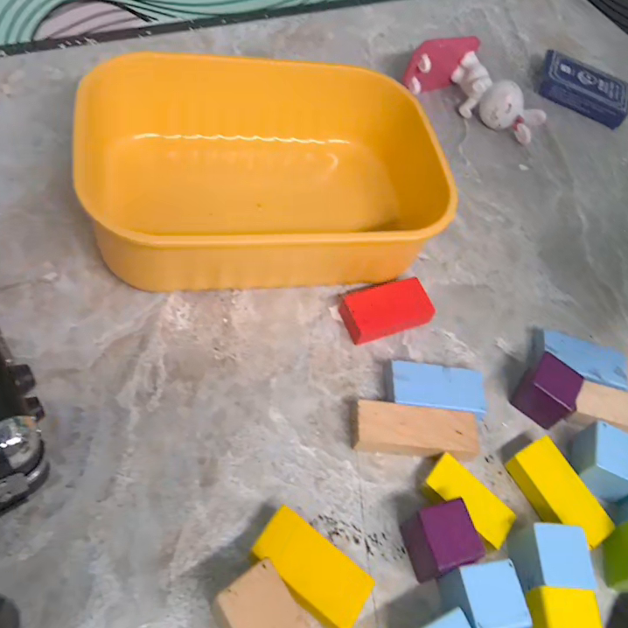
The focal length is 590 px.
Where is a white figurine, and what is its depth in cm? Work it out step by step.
Pixel: (498, 96)
Endpoints: (454, 75), (529, 128)
Size in the image = sqrt((529 - 454)^2 + (128 - 75)^2) = 92 px
Real size ≈ 8.7 cm
Distance from the camera = focal length * real size / size in the image = 590 * 8.7 / 92 = 55.8 cm
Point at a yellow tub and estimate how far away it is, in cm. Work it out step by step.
Pixel: (260, 172)
Endpoints: (265, 60), (265, 286)
Size in the image = 286 - 60 = 226 px
Real size ≈ 16.4 cm
Distance from the camera = focal length * real size / size in the image = 590 * 16.4 / 226 = 42.8 cm
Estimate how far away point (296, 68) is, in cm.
43.9
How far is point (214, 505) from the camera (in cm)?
31.7
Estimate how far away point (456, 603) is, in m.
0.297
